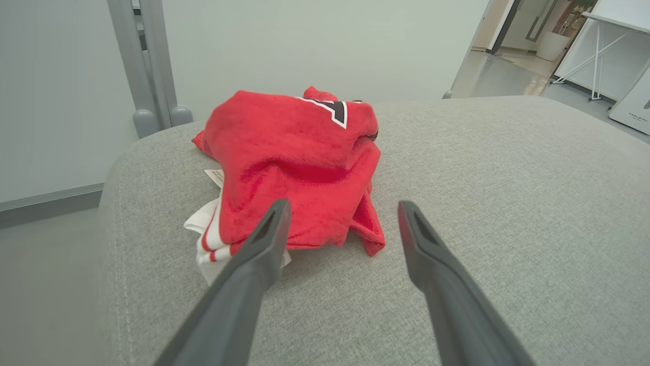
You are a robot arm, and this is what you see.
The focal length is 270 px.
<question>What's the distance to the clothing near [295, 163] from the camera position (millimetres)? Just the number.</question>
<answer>142</answer>
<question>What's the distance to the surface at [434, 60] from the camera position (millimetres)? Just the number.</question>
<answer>823</answer>
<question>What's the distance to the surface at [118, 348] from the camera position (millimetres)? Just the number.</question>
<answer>163</answer>
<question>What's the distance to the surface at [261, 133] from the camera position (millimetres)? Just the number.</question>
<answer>142</answer>
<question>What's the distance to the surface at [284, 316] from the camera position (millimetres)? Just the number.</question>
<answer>155</answer>
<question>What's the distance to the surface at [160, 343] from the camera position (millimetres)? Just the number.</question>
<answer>152</answer>
